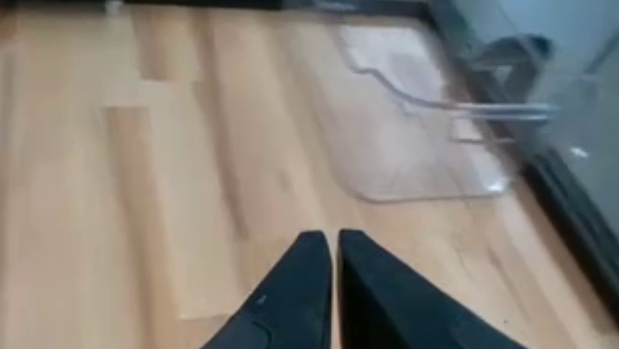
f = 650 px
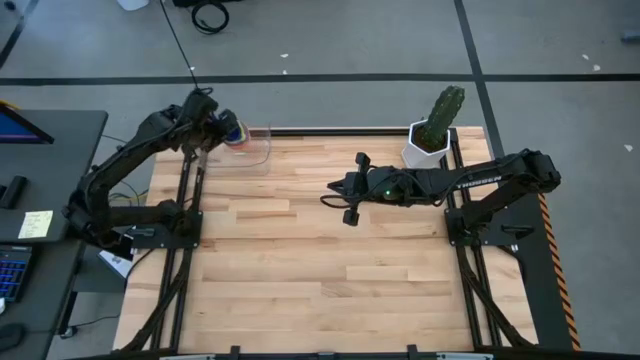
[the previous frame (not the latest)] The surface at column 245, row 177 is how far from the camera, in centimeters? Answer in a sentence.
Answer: That's 45.7 cm.
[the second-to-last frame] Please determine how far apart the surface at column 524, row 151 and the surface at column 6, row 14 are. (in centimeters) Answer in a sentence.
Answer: My estimate is 41.9 cm.
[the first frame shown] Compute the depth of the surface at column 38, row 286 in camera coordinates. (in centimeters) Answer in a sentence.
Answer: I'd say 36.1 cm.
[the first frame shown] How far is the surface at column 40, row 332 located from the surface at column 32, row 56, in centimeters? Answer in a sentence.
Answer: They're about 23.2 cm apart.
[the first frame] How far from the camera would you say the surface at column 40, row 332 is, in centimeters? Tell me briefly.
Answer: Approximately 34.4 cm.
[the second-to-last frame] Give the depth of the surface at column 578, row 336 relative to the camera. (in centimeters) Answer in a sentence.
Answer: The depth is 44.4 cm.
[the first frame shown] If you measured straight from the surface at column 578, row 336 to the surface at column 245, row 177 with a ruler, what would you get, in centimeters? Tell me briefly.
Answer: Just about 24.9 cm.
